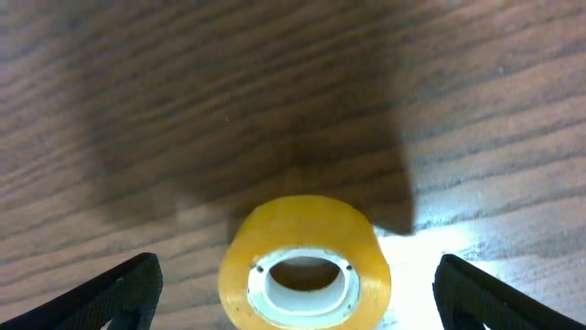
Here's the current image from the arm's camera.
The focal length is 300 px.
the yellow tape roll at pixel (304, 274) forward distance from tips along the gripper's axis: 0.5 inches.
